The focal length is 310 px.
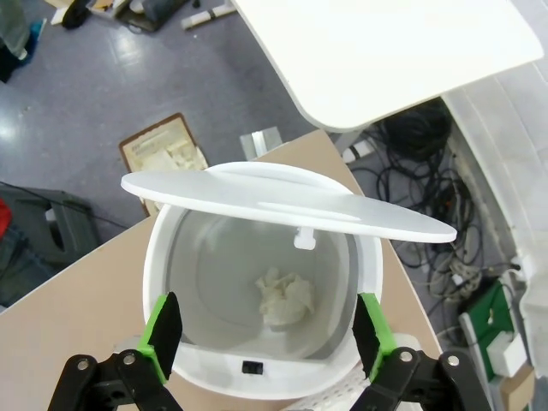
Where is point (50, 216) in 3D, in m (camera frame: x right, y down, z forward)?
(-0.752, 0.010, 0.851)

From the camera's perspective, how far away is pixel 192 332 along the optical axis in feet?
0.599

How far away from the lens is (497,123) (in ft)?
3.439

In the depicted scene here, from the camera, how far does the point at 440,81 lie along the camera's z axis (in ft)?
1.164

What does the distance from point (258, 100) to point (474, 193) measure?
3.633 ft

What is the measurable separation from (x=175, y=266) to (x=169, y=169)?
2.899 feet

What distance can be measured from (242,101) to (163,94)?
1.143 ft

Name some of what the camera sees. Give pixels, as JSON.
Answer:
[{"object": "round white bin", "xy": [257, 300]}]

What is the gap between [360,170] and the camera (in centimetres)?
124.0

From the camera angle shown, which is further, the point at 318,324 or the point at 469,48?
the point at 469,48

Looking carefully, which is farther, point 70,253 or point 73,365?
point 70,253

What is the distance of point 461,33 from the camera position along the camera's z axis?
0.378m

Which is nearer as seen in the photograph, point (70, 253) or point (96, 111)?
point (70, 253)

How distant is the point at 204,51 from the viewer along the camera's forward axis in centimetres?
126.7

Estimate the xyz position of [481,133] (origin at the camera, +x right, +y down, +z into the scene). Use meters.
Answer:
(0.937, -0.362, 1.156)

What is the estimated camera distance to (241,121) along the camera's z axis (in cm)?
124.0

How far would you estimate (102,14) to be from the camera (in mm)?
1181

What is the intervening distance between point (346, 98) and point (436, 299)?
1.159 meters
